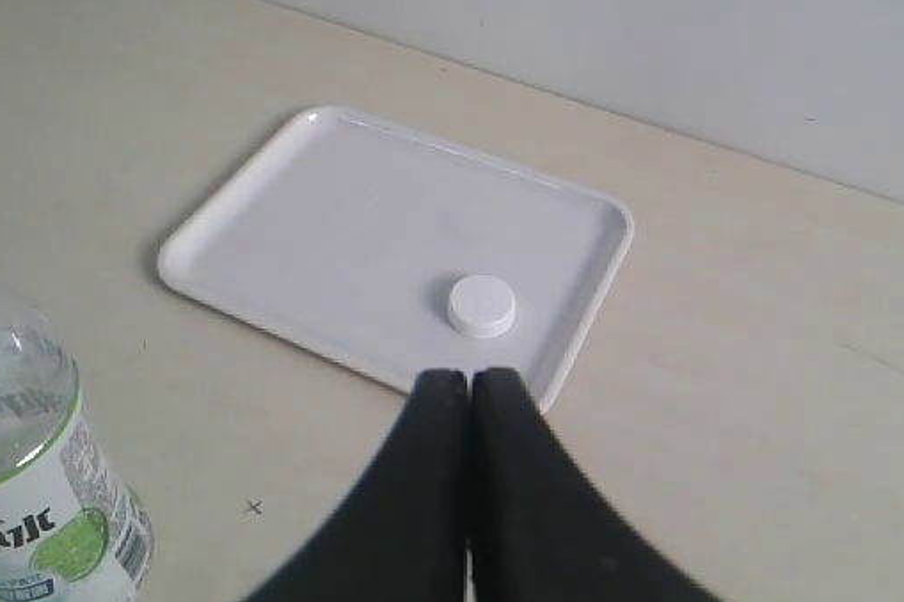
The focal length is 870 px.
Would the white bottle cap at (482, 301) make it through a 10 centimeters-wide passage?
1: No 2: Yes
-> 2
